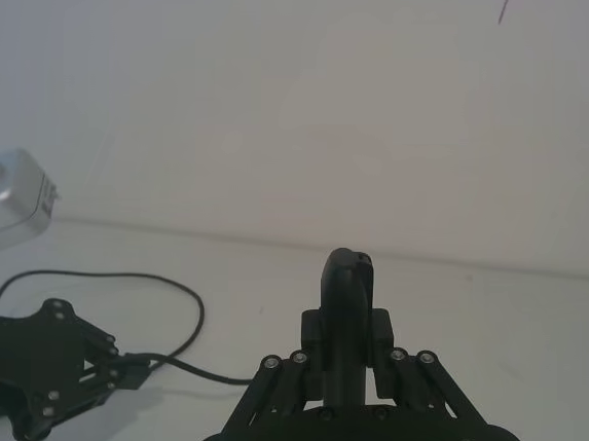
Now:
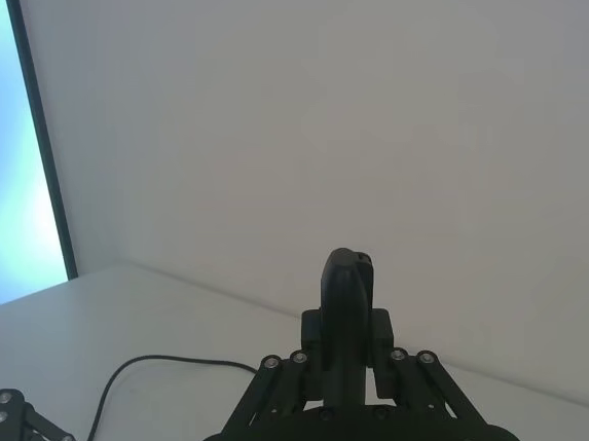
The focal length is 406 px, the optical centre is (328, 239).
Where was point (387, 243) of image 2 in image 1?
[272, 145]
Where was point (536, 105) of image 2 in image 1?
[384, 9]
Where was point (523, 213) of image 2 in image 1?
[382, 105]
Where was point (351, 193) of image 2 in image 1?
[235, 100]
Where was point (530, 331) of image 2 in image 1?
[395, 206]
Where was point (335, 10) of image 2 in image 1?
out of view
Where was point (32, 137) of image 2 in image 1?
out of view
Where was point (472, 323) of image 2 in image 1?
[350, 207]
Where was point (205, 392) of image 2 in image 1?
[116, 294]
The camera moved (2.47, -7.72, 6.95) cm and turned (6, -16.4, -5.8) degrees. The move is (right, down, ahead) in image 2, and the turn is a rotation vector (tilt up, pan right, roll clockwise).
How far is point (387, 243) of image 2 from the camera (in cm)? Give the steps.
Same point in image 1: (272, 145)
Lens distortion: small
Corrected for the turn = (272, 145) rotated by (-6, 16.4, 5.8) degrees = (396, 190)
Shift in y = 190 - 243 = -53 px
Pixels from centre = 190 - 239 = -49 px
Depth = (focal length * move down - pixels from centre * move ahead) / shift = (406 * (-7.72) - (-49) * 6.95) / (-53) = (-3134.32 - (-340.55)) / (-53) = -2793.77 / (-53) = 52.7 cm
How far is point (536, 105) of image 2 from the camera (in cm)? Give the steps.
Same point in image 1: (384, 9)
Lens distortion: small
Corrected for the turn = (384, 9) rotated by (-6, 16.4, 5.8) degrees = (527, 57)
Shift in y = 57 - 105 = -48 px
Pixels from centre = 57 - 239 = -182 px
Depth = (focal length * move down - pixels from centre * move ahead) / shift = (406 * (-7.72) - (-182) * 6.95) / (-48) = (-3134.32 - (-1264.9)) / (-48) = -1869.42 / (-48) = 38.9 cm
